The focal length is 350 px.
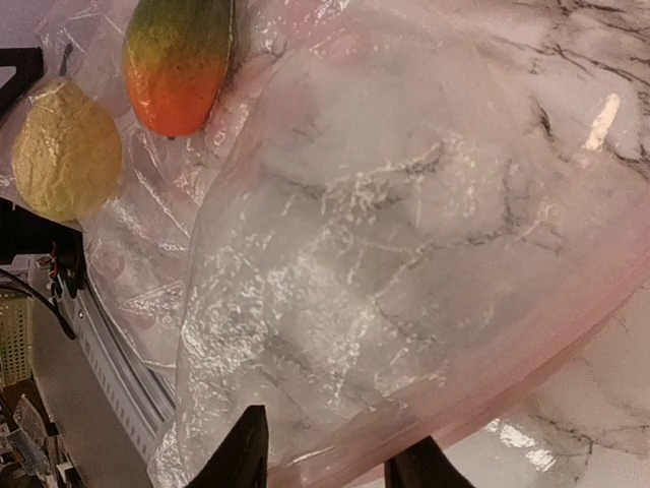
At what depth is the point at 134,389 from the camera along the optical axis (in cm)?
26.0

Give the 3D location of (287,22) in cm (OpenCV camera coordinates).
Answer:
(-1.6, -11.8, 16.3)

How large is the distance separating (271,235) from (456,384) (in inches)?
4.17

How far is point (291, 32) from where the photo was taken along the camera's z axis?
0.530ft

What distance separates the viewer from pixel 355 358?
0.142 meters

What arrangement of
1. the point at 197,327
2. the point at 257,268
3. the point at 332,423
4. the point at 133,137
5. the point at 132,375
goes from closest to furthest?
the point at 332,423, the point at 257,268, the point at 197,327, the point at 133,137, the point at 132,375

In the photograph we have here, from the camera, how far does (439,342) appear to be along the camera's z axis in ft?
0.405

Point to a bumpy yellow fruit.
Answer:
(63, 148)

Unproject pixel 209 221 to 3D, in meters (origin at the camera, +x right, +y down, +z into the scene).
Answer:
(-0.060, -0.011, 0.188)

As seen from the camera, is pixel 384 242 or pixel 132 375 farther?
pixel 132 375

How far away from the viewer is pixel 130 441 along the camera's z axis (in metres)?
0.277

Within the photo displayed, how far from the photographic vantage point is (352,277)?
0.144m

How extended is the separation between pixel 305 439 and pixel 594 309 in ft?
0.464

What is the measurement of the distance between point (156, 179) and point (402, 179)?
16.6 cm

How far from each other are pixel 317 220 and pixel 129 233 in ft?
0.493

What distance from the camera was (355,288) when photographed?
0.143 metres

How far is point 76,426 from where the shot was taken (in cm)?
40.1

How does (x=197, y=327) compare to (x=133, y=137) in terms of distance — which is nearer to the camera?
(x=197, y=327)
